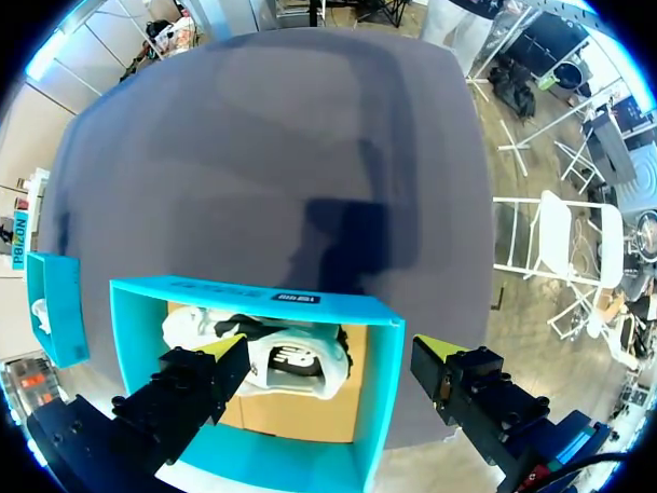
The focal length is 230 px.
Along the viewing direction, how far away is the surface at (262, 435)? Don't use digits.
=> Twelve inches.
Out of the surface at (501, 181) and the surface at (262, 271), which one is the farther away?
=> The surface at (501, 181).
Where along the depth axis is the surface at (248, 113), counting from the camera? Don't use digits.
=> Fourteen inches.
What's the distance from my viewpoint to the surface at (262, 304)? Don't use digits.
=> Nine inches.
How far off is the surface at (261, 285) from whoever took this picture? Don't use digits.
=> Thirteen inches.
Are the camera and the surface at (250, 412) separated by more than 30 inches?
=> No.
